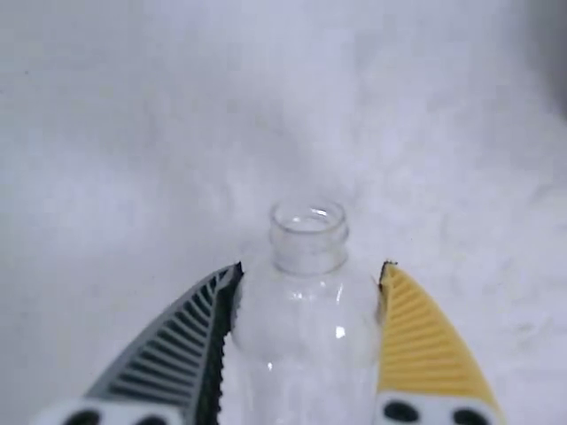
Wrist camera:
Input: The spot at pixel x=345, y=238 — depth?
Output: approximately 0.159 metres
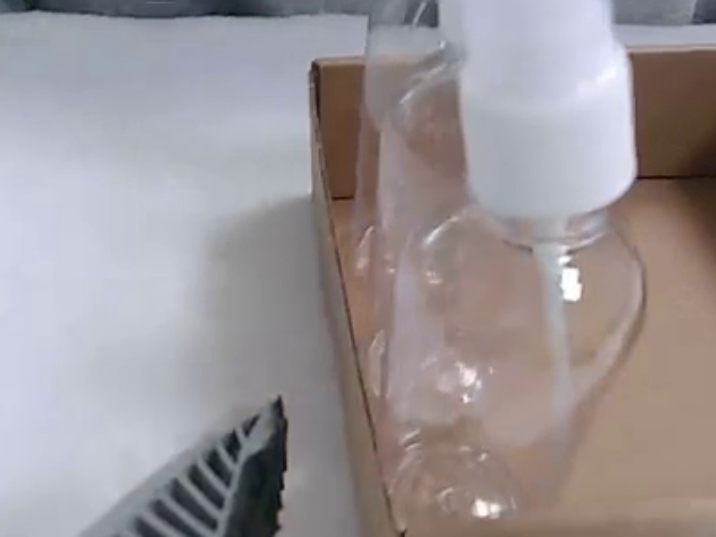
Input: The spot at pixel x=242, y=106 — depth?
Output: approximately 0.356 metres
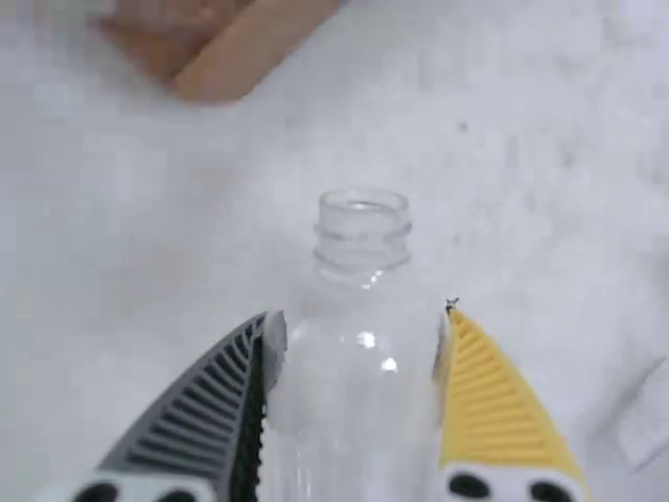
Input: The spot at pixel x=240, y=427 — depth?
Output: approximately 0.089 metres
